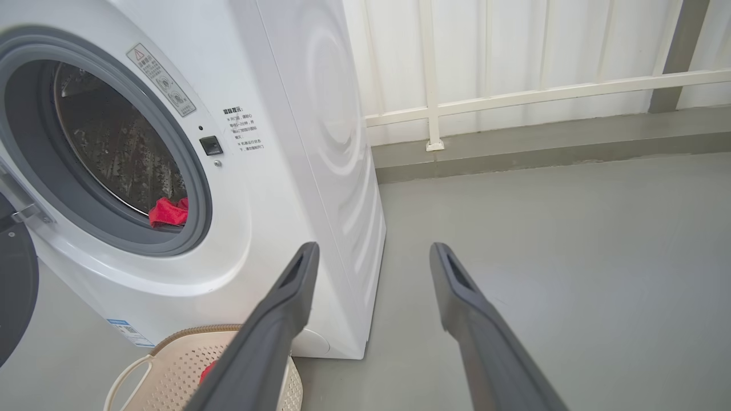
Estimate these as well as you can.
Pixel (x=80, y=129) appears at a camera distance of 19 inches.
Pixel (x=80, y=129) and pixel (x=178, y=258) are 12 inches apart.
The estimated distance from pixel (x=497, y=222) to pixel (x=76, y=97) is 39 inches.
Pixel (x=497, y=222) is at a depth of 33 inches.
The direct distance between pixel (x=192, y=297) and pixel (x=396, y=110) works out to 42 inches.
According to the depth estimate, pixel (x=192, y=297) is 20 inches from the camera.
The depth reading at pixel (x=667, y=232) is 26 inches.
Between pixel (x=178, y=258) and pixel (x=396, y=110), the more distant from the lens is pixel (x=396, y=110).
